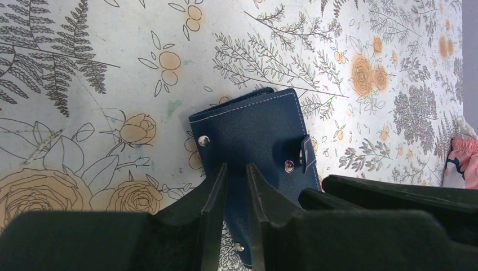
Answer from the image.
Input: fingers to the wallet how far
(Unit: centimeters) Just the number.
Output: 2.6
